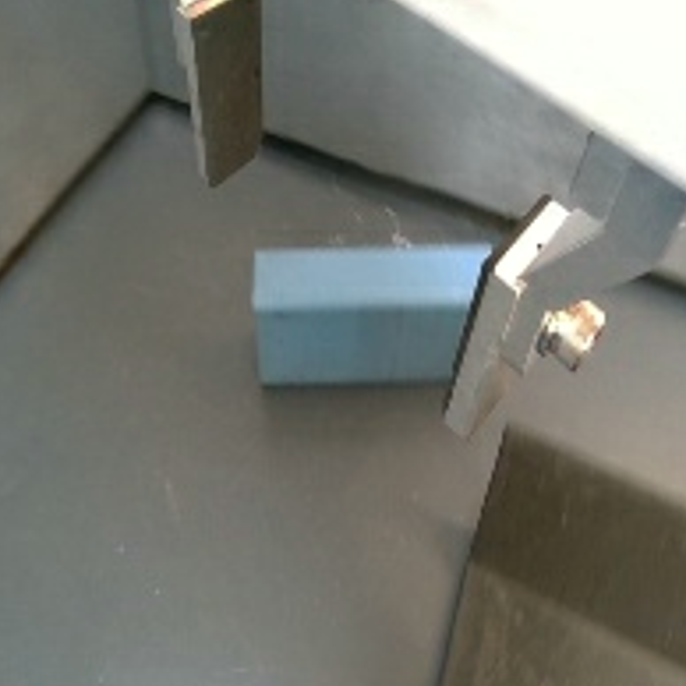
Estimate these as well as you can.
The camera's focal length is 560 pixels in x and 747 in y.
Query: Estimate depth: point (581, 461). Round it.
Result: Maybe 19 centimetres.
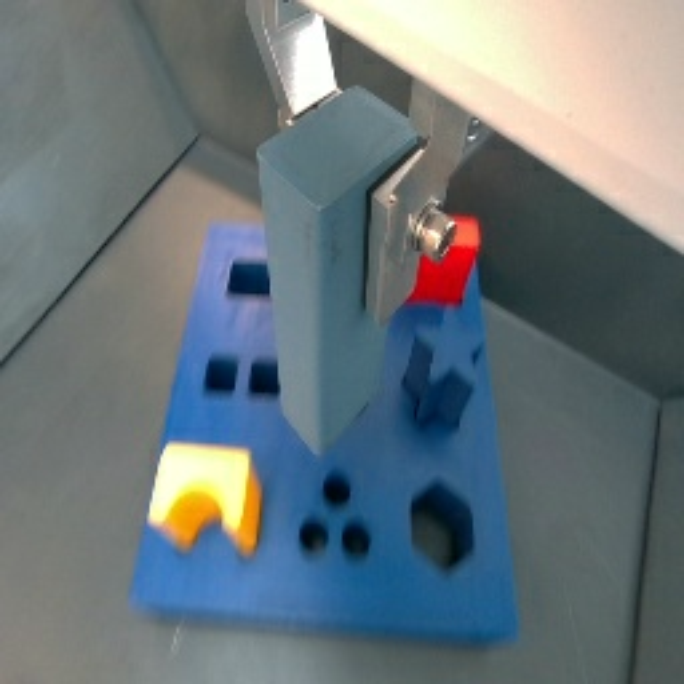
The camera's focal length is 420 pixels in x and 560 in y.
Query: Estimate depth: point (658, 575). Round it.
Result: Maybe 29 centimetres.
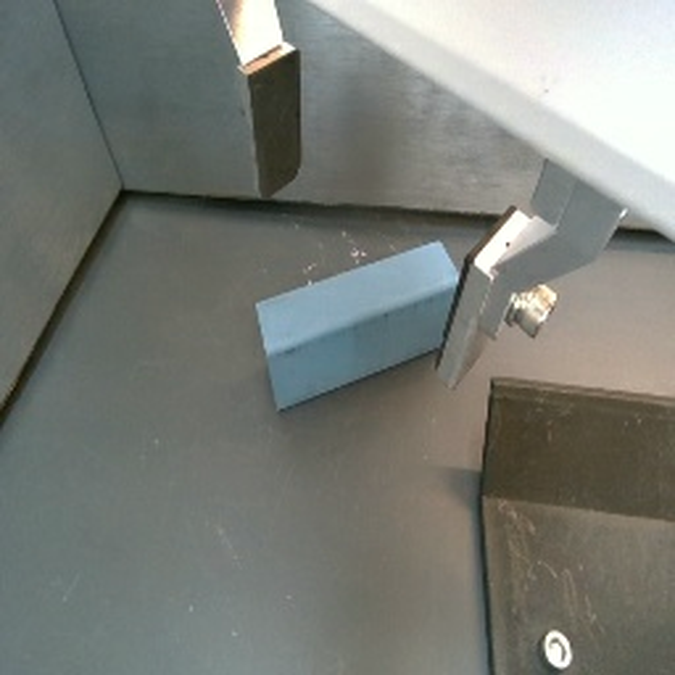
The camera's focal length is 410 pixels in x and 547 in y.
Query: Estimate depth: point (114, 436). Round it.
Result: Maybe 21 centimetres.
